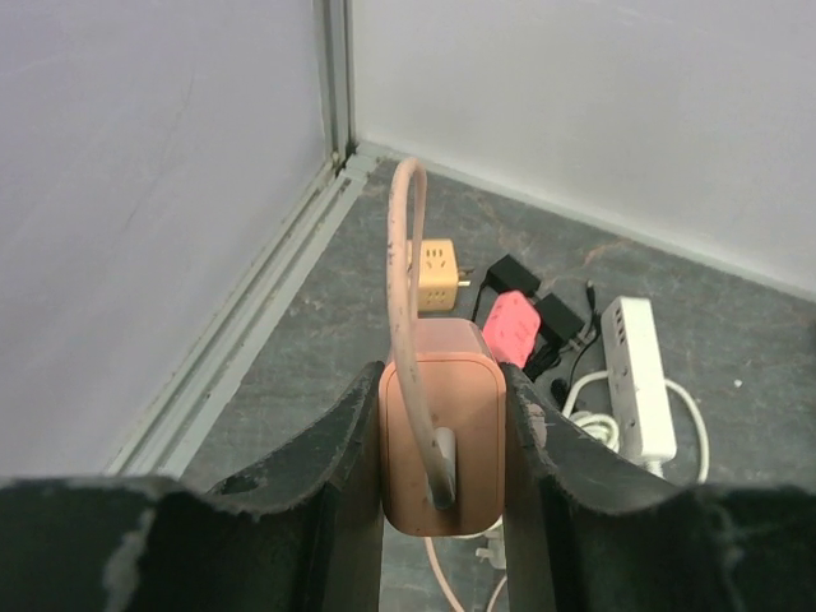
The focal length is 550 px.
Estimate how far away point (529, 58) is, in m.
0.57
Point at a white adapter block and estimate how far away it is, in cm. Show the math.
Location: (629, 334)
Edge pixels: (621, 297), (650, 460)
Apparent size = √((650 - 621)² + (460 - 297)²) = 166 px
Actual size ≈ 15.6 cm
Distance = focal length × actual size / apparent size = 550 × 15.6 / 166 = 51.7 cm
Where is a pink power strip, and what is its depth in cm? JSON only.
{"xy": [513, 324], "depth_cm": 52.0}
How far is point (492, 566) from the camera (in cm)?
44.7
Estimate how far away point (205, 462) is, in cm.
46.5
